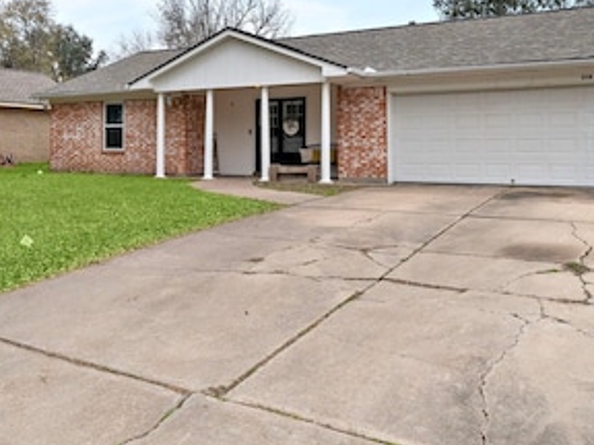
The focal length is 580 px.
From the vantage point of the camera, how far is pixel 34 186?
12687 mm

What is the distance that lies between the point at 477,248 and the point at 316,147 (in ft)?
28.0

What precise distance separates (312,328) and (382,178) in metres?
9.58

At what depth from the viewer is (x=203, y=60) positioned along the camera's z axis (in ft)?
45.0

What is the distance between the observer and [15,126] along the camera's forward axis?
22265mm

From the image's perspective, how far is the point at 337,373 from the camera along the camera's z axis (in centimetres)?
338

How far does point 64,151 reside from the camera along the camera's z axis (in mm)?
17311

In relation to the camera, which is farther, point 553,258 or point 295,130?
point 295,130

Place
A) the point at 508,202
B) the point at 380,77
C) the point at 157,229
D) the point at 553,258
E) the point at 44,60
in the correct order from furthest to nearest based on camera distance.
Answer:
the point at 44,60
the point at 380,77
the point at 508,202
the point at 157,229
the point at 553,258

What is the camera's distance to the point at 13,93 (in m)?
22.3

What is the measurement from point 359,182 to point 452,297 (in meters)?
8.74

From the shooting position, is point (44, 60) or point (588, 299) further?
point (44, 60)

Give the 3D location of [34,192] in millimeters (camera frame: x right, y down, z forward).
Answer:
(-5402, -627, 11452)

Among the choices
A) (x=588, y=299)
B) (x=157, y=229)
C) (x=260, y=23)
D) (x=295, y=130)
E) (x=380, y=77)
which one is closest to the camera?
(x=588, y=299)

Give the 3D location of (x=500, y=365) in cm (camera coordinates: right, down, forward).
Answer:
(111, 77, 352)

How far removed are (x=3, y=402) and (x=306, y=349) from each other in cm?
172

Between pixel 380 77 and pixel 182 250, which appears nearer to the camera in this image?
pixel 182 250

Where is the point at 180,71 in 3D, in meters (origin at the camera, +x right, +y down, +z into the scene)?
(-2.95, -3.82, 13.99)

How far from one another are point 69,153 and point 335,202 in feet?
34.7

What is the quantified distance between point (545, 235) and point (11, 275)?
5817mm

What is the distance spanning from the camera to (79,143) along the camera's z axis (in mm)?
17034

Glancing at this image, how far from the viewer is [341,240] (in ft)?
23.0

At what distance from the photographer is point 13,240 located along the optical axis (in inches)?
267
